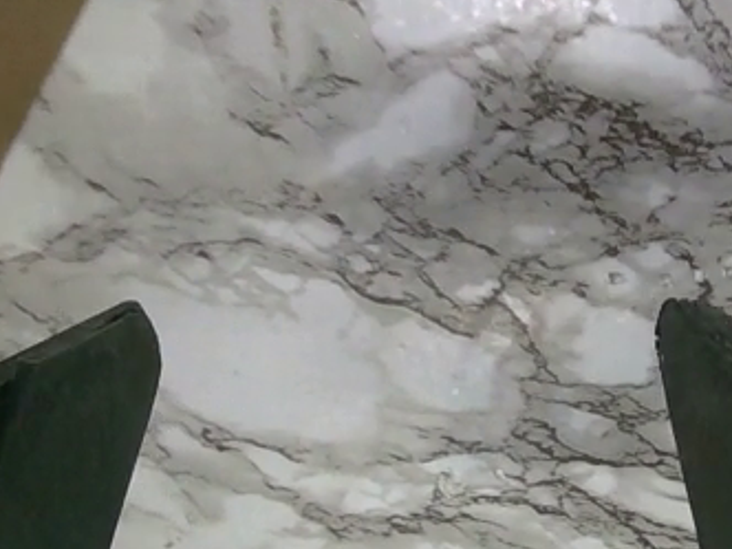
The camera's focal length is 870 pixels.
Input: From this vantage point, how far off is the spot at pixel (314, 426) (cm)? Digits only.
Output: 24.7
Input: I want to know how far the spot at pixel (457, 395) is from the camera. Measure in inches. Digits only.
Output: 9.0
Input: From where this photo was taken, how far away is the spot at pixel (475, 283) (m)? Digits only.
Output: 0.216
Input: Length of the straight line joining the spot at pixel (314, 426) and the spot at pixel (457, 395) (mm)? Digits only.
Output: 44
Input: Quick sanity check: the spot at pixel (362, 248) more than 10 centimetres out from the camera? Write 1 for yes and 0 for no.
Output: 1
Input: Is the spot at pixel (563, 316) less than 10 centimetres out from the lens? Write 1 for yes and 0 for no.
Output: 0
